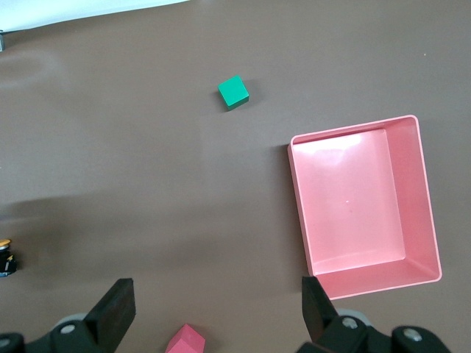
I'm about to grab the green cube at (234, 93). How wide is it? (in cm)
Approx. 4.9 cm.
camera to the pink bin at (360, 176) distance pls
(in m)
Approx. 0.624 m.
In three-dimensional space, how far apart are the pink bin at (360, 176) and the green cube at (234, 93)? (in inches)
Approx. 12.9 in.
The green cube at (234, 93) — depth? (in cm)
Approx. 57.8 cm.
